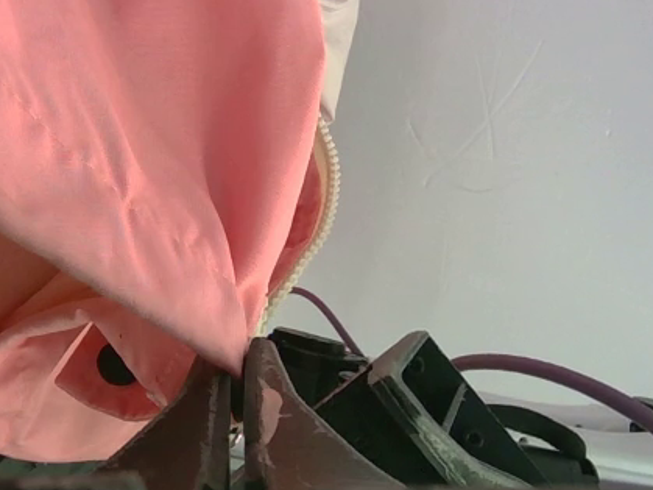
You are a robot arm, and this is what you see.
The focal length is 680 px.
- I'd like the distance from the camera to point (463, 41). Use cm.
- Approximately 76.3 centimetres.
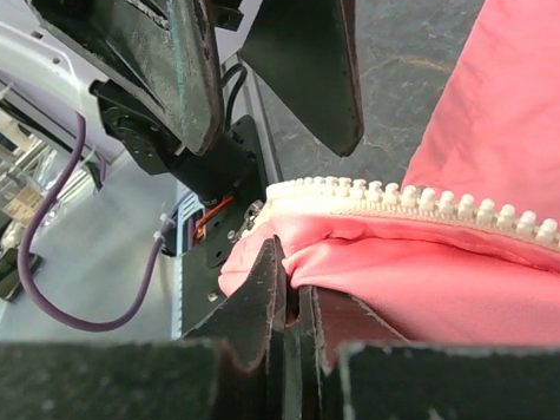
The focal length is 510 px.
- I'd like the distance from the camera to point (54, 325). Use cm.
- Approximately 58.4 centimetres.
